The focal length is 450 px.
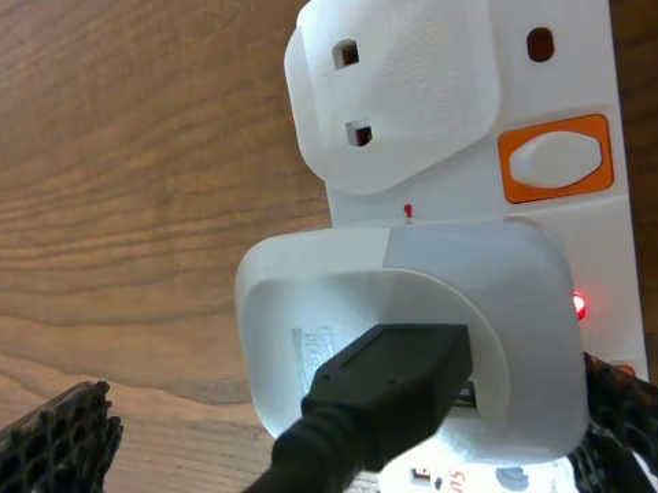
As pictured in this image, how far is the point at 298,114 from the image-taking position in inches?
4.35

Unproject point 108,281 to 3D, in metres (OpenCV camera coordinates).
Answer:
(-0.101, 0.016, 0.201)

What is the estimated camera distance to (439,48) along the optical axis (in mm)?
95

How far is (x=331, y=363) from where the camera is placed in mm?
63

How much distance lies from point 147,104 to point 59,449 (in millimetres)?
134

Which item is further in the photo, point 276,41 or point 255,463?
point 255,463

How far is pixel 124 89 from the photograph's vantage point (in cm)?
17.5

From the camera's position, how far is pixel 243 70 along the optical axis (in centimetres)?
15.0

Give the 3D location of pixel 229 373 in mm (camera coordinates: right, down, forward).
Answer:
(-40, 52, 180)

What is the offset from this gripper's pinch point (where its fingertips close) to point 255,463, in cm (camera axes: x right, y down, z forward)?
(-2.7, 5.6, 8.9)

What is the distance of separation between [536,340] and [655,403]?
0.019 metres

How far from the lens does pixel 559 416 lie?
7.4 centimetres

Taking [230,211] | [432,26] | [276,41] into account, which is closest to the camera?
[432,26]

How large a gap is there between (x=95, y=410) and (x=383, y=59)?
0.097 metres

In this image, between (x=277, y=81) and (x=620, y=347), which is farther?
(x=277, y=81)

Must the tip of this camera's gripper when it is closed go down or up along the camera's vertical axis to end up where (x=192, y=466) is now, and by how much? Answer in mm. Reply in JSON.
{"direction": "down", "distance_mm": 66}

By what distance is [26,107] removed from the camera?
0.667 feet

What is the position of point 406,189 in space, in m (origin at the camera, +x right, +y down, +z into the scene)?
(0.018, -0.013, 0.105)

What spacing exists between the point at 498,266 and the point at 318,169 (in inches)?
2.10

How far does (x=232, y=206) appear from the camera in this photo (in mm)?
163

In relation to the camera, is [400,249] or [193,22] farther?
[193,22]

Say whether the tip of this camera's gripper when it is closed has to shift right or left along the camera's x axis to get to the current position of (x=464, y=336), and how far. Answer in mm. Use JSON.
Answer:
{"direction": "right", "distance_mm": 25}

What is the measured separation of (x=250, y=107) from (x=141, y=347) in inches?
4.74

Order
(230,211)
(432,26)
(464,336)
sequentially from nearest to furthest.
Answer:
(464,336), (432,26), (230,211)

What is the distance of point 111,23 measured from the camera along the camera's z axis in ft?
0.563

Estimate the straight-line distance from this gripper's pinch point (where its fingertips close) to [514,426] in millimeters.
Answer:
40
